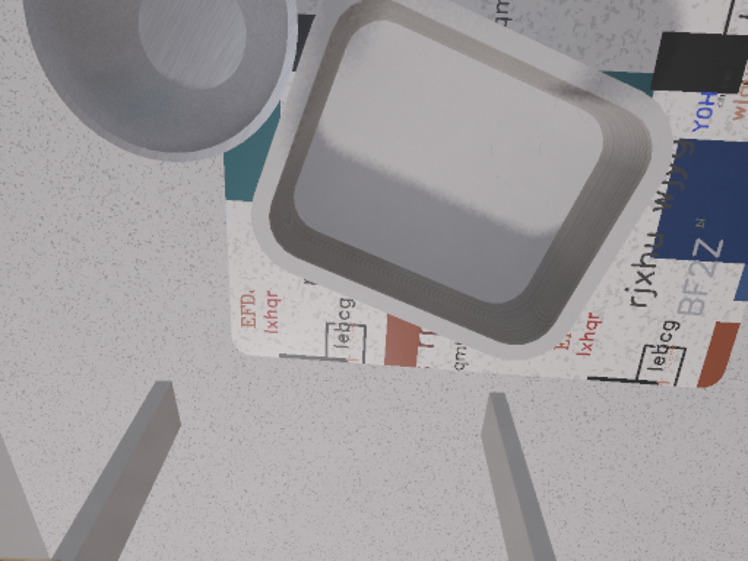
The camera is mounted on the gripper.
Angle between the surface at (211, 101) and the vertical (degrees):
46
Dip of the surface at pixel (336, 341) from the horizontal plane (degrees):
0
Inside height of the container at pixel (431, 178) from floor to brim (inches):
2
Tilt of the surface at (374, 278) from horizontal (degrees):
90
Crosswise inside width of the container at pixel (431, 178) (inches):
4
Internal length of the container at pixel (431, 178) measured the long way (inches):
5
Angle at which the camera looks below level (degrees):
71
